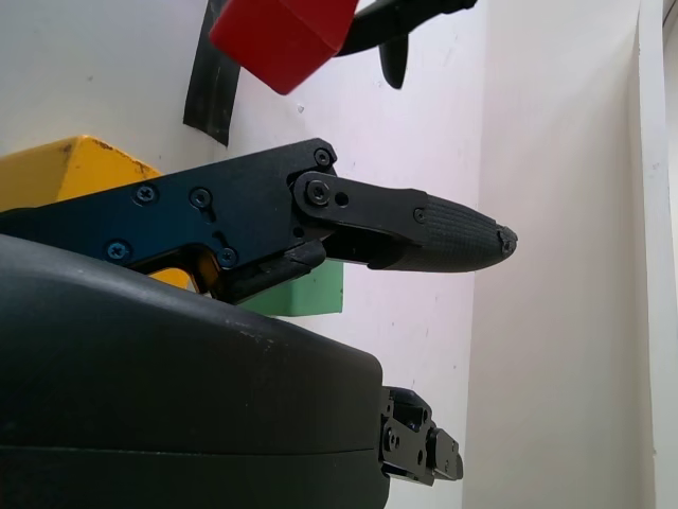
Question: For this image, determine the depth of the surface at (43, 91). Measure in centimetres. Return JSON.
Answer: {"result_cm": 14.5}

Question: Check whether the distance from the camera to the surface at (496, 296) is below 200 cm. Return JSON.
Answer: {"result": true}

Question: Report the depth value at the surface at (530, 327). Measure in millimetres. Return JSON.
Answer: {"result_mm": 866}

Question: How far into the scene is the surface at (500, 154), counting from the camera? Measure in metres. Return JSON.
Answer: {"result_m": 0.917}

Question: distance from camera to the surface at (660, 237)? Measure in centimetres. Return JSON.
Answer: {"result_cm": 64.9}

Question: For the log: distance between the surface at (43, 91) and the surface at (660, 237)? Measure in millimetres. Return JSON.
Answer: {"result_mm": 783}

